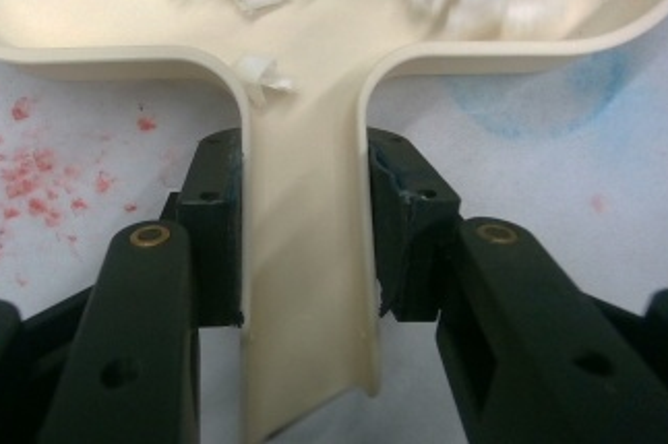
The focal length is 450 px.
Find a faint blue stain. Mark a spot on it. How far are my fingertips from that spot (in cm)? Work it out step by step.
Where the fingertips would meet: pixel (297, 177), depth ≈ 10.8 cm
Faint blue stain: pixel (524, 106), depth ≈ 11.2 cm
Ahead = object depth − fingertip depth = 11.2 − 10.8 = 0.4 cm
Right of the fingertips ≈ 5.7 cm
Down from the fingertips ≈ -1.8 cm
Distance = √(ahead² + right² + down²) = √(0.4² + 5.7² + (-1.8)²) = 6.0 cm
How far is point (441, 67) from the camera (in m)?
0.10
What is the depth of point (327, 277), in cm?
9.8
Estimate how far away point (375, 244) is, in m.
0.09
